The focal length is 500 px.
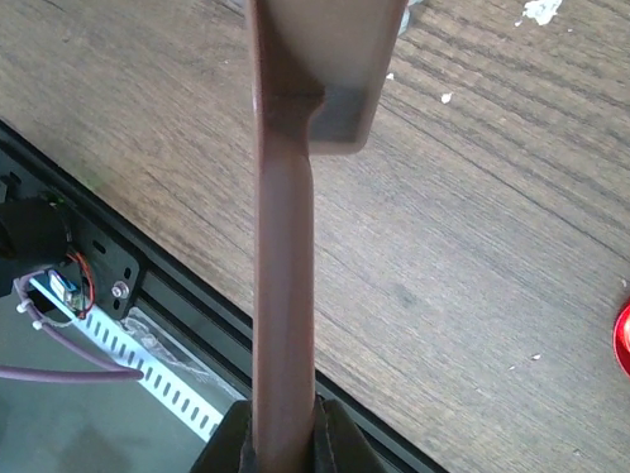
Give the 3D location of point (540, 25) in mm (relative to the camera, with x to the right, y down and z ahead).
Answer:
(111, -104, 253)

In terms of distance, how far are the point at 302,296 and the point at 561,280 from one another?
9.47 inches

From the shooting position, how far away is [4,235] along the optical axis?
0.356 metres

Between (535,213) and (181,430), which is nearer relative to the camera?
(535,213)

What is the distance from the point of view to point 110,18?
35.4 centimetres

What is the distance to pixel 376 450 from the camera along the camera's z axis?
1.156 ft

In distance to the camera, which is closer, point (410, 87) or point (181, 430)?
point (410, 87)

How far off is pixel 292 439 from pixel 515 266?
0.241 metres

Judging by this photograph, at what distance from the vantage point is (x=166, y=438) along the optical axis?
1.449ft

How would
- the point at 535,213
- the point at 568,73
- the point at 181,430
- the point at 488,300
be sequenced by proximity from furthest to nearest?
the point at 181,430
the point at 488,300
the point at 535,213
the point at 568,73

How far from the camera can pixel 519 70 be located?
262 millimetres

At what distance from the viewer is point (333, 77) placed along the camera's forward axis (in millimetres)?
98

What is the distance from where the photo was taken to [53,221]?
39.3 cm

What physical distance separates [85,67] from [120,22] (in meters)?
0.051

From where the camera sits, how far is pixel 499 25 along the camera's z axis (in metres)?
0.260

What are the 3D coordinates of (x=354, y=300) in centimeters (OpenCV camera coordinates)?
(2.6, 4.3, 33.1)

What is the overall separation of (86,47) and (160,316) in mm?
221

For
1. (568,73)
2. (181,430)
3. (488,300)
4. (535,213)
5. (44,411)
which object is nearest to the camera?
(568,73)

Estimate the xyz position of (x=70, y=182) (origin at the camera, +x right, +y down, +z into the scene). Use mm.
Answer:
(-212, -47, 412)

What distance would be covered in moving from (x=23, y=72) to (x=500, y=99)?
1.235ft

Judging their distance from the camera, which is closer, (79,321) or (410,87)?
(410,87)

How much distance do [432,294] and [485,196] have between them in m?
0.067

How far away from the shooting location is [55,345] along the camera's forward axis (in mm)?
477
